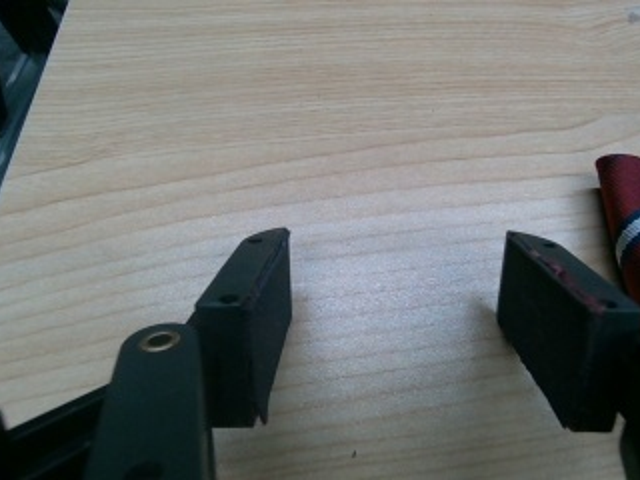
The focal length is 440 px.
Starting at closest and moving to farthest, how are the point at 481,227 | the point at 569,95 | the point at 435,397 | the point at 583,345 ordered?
the point at 583,345 → the point at 435,397 → the point at 481,227 → the point at 569,95

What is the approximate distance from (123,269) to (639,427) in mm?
117

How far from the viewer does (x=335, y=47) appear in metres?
0.16

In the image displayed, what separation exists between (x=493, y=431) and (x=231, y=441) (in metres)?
0.06

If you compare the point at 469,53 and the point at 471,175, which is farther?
the point at 469,53

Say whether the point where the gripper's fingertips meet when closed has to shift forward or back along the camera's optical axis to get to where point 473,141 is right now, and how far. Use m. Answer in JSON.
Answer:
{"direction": "forward", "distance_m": 0.023}

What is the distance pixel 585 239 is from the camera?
116 millimetres

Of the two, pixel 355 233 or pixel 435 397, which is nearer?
pixel 435 397

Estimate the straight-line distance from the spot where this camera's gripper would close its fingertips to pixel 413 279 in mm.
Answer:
7

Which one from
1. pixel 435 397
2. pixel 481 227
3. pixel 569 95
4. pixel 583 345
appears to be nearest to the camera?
pixel 583 345

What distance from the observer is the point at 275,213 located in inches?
4.98

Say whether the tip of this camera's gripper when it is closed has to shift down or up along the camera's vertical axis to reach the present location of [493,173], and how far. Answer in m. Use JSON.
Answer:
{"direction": "up", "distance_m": 0.028}

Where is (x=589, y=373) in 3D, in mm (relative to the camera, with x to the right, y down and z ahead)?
(42, 21, 64)

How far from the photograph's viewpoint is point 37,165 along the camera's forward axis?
14.0 cm

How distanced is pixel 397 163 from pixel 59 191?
0.332 ft

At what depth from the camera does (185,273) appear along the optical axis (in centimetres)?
11.8

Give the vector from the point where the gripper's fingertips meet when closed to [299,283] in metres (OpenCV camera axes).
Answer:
(-0.024, 0.004, 0.003)

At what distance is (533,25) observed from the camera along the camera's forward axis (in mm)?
164

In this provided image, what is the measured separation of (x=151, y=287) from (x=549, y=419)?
10.2cm

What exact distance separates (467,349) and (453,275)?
20mm

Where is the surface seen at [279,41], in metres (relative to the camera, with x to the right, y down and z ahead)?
(-0.015, -0.075, 0.166)

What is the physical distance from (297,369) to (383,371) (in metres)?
0.02

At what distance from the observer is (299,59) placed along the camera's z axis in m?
0.16

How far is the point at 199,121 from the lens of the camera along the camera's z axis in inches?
5.75

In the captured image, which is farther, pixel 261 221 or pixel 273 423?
pixel 261 221

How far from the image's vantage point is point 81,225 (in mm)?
128

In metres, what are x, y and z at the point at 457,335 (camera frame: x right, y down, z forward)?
(0.034, 0.023, 0.105)
